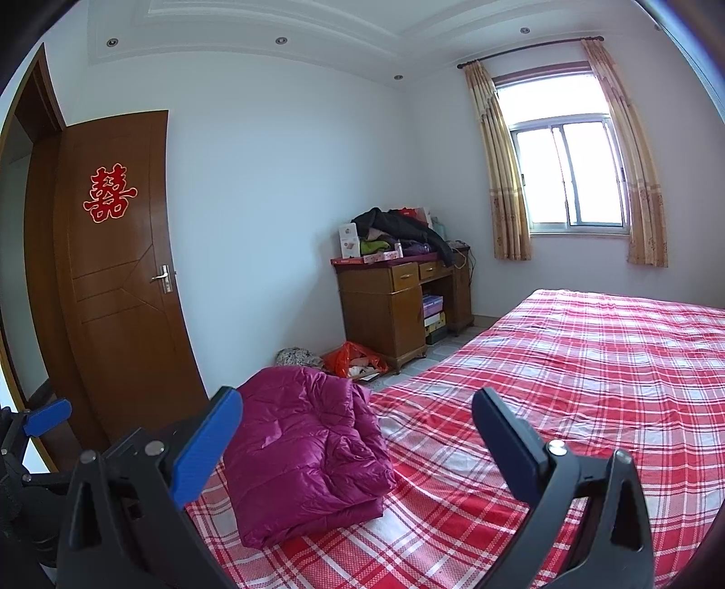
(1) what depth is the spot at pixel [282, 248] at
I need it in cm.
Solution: It's about 191.7 centimetres away.
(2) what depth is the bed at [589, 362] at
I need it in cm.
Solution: It's about 48.6 centimetres away.
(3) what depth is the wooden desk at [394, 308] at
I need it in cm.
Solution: It's about 181.3 centimetres away.
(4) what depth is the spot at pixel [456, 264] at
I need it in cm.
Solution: It's about 228.8 centimetres away.
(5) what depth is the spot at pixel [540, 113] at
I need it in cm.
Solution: It's about 155.5 centimetres away.
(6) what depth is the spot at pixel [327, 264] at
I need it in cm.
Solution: It's about 215.2 centimetres away.
